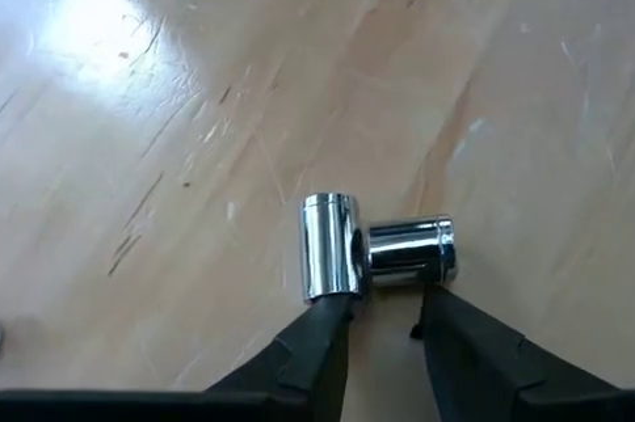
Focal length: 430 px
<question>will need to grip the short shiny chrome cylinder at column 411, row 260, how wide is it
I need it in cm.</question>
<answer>Somewhere near 2.0 centimetres.</answer>
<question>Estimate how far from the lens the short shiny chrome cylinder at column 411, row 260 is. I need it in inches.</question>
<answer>The depth is 3.8 inches.</answer>
